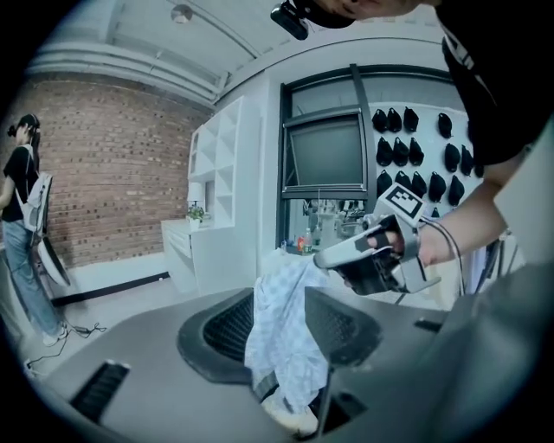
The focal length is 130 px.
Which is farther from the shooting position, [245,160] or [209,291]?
[245,160]

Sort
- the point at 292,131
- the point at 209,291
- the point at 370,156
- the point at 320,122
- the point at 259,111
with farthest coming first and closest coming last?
the point at 292,131 → the point at 320,122 → the point at 259,111 → the point at 370,156 → the point at 209,291

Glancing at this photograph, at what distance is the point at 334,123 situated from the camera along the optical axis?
1.148 m

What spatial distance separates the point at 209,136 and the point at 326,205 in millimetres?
1576

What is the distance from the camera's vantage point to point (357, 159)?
1156mm

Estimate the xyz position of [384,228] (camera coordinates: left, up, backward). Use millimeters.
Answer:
(-153, -9, -160)

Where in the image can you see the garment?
(281, 338)

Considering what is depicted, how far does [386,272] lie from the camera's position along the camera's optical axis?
0.506ft

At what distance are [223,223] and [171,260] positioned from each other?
75.4 centimetres

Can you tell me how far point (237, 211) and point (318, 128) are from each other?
1.274 meters

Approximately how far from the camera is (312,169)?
144.5 centimetres

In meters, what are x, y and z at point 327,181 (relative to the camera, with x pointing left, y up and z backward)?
(-0.548, 0.471, -1.397)

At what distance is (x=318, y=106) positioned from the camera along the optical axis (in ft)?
4.174

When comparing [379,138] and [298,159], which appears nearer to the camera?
[379,138]

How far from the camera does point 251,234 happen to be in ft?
3.807

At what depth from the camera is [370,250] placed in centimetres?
15.2

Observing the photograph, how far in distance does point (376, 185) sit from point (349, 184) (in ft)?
0.758

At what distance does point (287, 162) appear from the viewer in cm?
142.5
